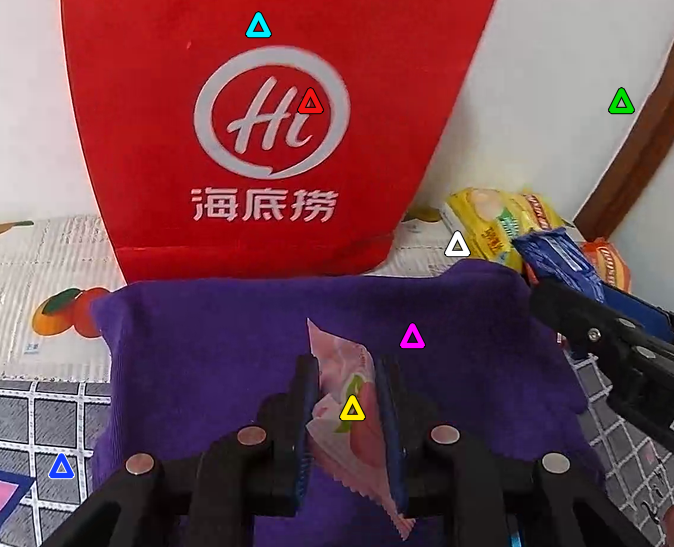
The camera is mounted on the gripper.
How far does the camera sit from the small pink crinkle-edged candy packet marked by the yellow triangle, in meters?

0.097

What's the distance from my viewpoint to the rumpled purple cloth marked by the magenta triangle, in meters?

0.289

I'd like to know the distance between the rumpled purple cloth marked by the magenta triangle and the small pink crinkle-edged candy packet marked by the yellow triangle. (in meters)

0.201

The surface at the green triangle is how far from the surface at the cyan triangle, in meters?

0.537

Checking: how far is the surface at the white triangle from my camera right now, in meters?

0.399

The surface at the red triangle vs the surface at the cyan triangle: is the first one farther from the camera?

Yes.

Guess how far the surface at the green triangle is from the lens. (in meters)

0.377

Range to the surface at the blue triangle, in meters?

0.166

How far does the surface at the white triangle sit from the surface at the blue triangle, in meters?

0.428

